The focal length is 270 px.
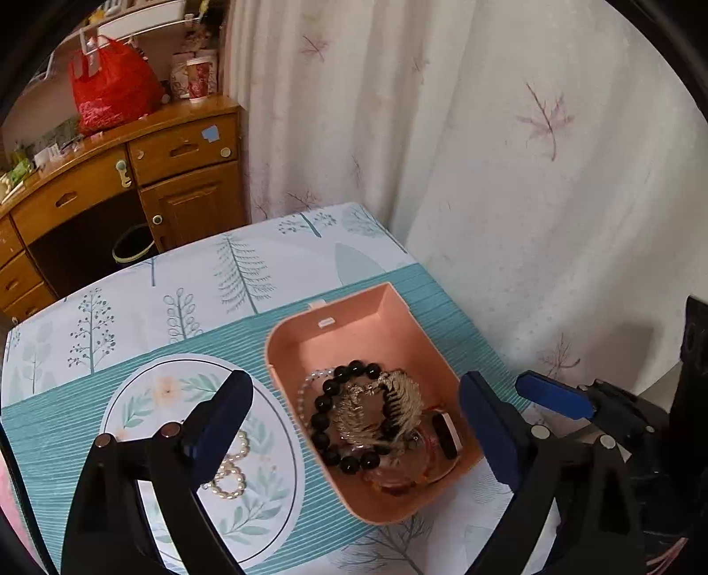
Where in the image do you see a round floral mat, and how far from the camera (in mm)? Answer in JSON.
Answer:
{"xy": [146, 398], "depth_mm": 186}

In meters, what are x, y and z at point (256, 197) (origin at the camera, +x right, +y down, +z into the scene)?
(-0.275, -0.297, 0.713)

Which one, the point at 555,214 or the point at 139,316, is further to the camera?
the point at 139,316

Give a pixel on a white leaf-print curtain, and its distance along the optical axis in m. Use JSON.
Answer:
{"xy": [487, 155], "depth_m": 0.201}

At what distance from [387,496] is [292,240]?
30.3 centimetres

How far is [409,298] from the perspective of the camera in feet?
1.02

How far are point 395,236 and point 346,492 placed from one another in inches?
14.78

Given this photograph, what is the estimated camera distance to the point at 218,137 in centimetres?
61.3

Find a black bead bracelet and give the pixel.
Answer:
(330,400)

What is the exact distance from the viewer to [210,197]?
0.74 meters

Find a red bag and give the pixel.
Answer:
(111, 84)

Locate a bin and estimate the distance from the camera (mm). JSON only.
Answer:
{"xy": [133, 248], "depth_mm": 816}

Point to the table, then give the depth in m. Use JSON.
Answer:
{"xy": [133, 310], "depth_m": 0.235}

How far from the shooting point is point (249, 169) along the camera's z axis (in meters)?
0.71

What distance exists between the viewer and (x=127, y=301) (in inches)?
9.44

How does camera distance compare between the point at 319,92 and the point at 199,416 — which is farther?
the point at 319,92

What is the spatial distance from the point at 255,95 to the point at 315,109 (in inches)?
8.58

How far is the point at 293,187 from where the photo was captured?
0.55 m

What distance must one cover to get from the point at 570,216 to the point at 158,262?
44.4cm

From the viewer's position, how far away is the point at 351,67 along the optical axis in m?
0.32

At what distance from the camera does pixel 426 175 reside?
346 millimetres

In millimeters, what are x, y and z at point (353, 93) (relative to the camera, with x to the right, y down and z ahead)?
(2, -336, 349)

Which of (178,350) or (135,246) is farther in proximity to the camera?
(135,246)
